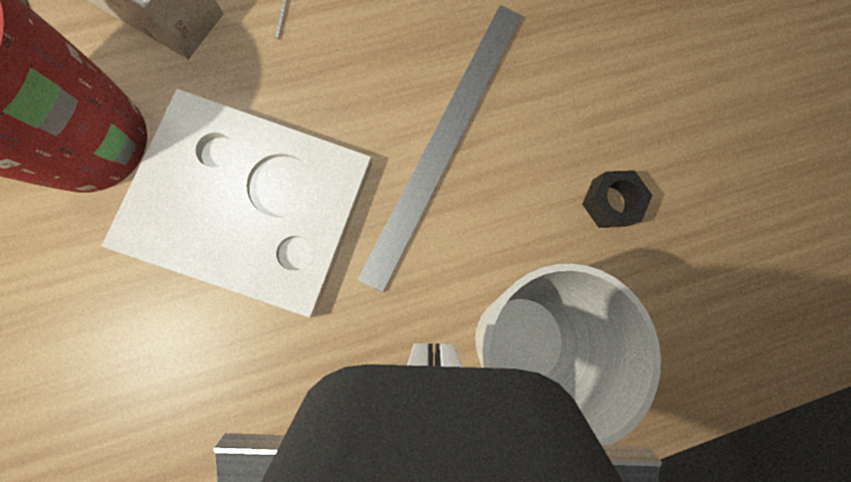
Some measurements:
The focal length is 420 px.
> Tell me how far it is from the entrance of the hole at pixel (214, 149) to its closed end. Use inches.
~0.3 in.
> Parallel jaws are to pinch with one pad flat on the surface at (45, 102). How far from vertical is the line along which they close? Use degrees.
~90 degrees.
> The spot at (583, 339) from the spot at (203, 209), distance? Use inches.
~8.8 in.
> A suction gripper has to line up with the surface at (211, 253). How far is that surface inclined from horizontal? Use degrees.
~0 degrees.
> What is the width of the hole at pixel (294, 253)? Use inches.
~0.8 in.
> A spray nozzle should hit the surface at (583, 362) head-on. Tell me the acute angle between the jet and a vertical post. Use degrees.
~81 degrees.
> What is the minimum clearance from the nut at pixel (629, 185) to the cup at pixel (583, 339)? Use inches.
~2.2 in.
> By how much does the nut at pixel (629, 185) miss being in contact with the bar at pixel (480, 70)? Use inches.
~3.5 in.
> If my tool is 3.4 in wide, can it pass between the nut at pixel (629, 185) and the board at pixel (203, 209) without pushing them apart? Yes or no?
Yes.
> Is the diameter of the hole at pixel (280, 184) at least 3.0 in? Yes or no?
No.
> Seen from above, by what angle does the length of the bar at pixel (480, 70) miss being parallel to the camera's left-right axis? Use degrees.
~64 degrees.
